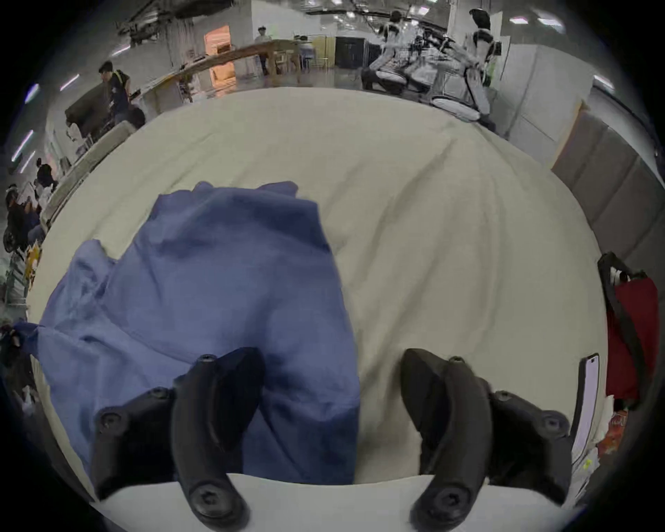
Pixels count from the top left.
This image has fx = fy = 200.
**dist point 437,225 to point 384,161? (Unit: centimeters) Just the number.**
10.4

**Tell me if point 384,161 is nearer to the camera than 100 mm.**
Nope

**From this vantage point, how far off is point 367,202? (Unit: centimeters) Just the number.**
16.4

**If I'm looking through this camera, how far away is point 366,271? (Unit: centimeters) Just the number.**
13.2

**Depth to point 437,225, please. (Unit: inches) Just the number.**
6.1

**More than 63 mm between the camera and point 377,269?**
Yep

